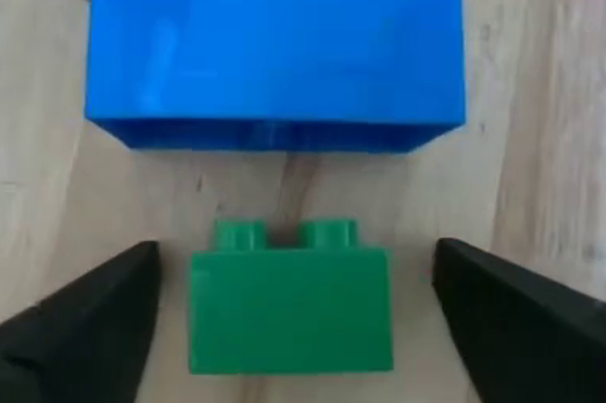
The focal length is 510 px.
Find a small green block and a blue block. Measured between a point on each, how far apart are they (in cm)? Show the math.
Small green block: pixel (290, 295), depth ~ 8.3 cm
Blue block: pixel (274, 22), depth ~ 8.8 cm
Gap in the image plane ~ 4.6 cm
Depth gap = 8.8 - 8.3 = 0.5 cm
Distance = sqrt(gap in the image plane**2 + depth gap**2) = sqrt(4.6**2 + 0.5**2) = 4.6 cm
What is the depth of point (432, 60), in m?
0.087
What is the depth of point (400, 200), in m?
0.116
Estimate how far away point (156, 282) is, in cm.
10.3
